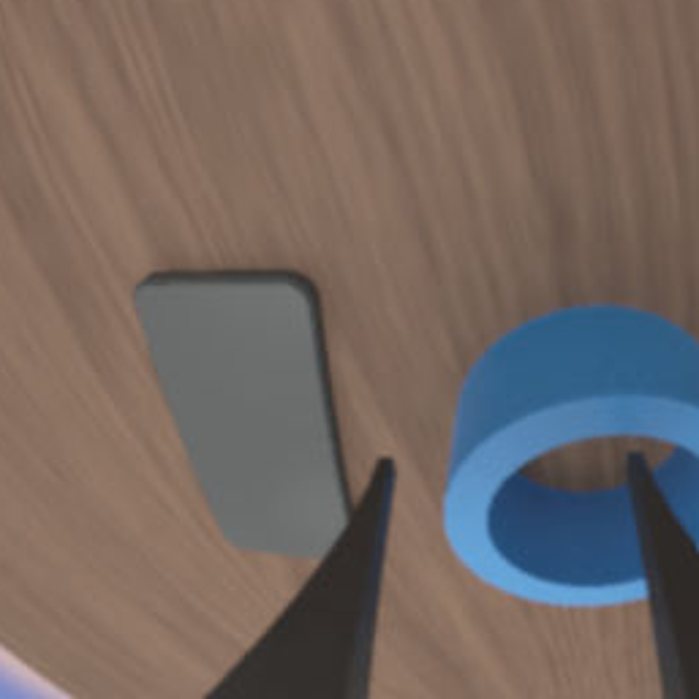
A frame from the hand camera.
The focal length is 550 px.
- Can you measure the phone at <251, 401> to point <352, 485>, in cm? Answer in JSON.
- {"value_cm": 6.1}
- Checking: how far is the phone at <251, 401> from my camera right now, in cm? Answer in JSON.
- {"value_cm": 20.8}
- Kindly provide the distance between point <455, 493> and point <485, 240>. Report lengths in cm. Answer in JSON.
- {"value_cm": 7.6}
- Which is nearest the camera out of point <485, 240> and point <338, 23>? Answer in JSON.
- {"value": "point <338, 23>"}
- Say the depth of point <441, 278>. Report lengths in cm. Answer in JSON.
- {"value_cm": 17.1}
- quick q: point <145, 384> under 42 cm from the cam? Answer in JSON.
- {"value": true}
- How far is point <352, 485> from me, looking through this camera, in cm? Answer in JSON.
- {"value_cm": 23.4}
